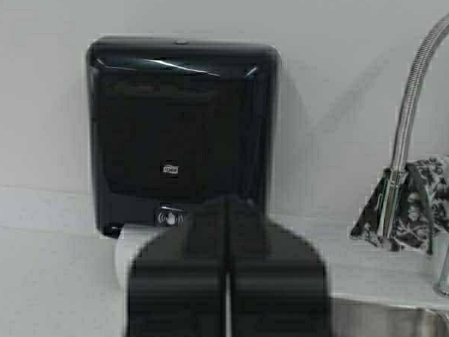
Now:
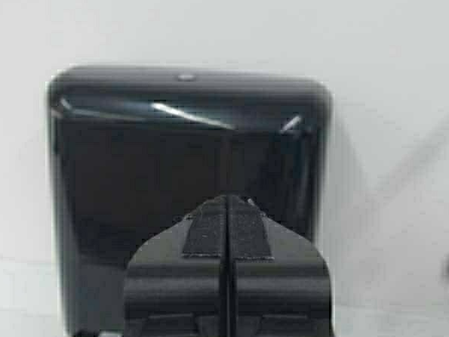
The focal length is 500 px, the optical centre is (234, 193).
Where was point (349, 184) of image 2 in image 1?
[299, 123]
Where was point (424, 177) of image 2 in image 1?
[351, 116]
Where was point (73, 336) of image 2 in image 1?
[103, 229]
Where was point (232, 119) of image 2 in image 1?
[212, 69]
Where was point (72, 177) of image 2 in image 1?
[104, 112]
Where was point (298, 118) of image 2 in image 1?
[256, 68]
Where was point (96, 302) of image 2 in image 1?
[121, 203]
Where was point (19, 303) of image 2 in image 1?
[54, 224]
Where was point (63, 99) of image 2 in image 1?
[98, 58]
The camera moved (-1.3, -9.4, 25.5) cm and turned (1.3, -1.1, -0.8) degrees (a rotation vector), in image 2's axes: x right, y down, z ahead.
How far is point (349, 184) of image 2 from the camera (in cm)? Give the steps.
In image 1: (299, 123)
Lens distortion: small
Without the rotation = (299, 123) rotated by (-1.3, 1.1, 0.8) degrees = (309, 135)
Shift in y = 135 - 184 = -49 px
Pixels from centre = 135 - 193 = -58 px
Depth = (focal length * move down - pixels from centre * move ahead) / shift = (500 * (-9.4) - (-58) * 25.5) / (-49) = (-4700 - (-1479)) / (-49) = -3221 / (-49) = 65.7 cm
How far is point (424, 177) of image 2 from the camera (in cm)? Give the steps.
In image 1: (351, 116)
Lens distortion: small
Without the rotation = (351, 116) rotated by (-1.3, 1.1, 0.8) degrees = (362, 129)
Shift in x = 362 - 424 = -62 px
Pixels from centre = 362 - 234 = 128 px
Depth = (focal length * move right - pixels from centre * move ahead) / shift = (500 * (-1.3) - 128 * 25.5) / (-62) = (-650 - 3264) / (-62) = -3914 / (-62) = 63.1 cm
